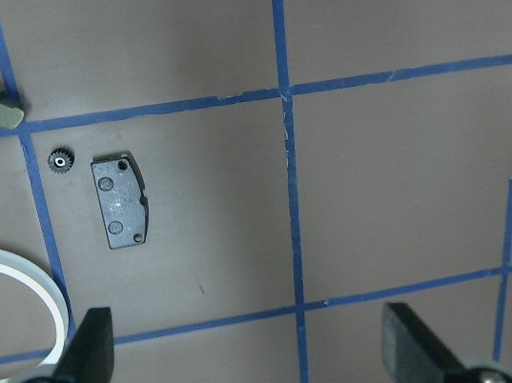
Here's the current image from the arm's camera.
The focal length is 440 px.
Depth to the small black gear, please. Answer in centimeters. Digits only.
40.1
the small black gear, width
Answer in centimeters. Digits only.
2.2
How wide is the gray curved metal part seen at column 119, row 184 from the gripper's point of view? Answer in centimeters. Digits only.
4.1
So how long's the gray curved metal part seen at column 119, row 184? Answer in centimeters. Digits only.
9.2
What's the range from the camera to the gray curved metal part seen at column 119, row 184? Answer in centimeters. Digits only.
41.0
